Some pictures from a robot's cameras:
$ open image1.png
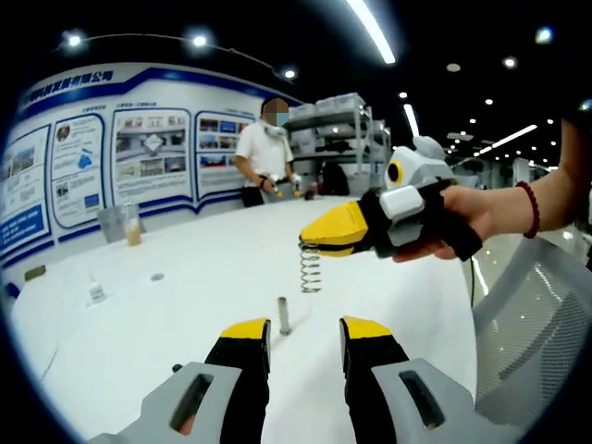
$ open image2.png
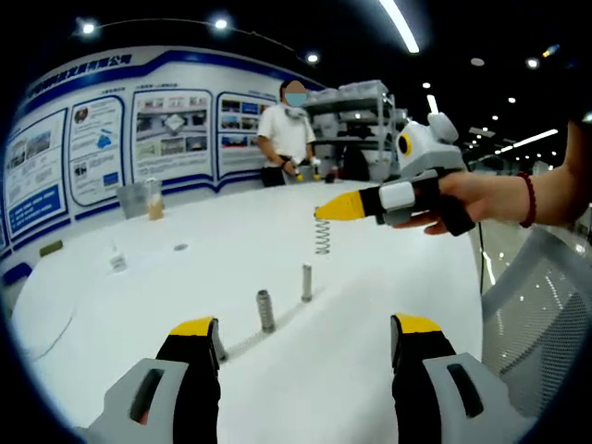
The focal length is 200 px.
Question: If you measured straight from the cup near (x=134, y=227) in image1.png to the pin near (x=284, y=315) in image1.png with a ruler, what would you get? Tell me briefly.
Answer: approx 2.4 feet

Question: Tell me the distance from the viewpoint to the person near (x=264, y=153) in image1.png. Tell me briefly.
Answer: Around 5.0 feet.

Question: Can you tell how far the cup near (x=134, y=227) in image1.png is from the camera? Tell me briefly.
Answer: The depth is 1.9 feet.

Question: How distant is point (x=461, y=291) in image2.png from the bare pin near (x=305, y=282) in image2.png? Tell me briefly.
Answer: Just about 0.9 feet.

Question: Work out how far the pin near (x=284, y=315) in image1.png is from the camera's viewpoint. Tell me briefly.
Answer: 0.7 feet, roughly.

